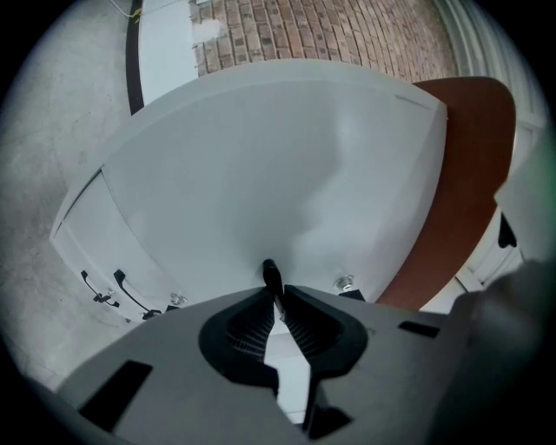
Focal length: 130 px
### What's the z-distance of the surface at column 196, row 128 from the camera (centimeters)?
5.0 cm

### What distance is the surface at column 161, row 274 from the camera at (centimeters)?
9.3 cm

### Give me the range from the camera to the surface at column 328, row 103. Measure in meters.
0.052 m

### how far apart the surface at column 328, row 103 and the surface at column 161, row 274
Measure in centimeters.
17.9 cm

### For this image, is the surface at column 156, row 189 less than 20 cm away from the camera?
Yes

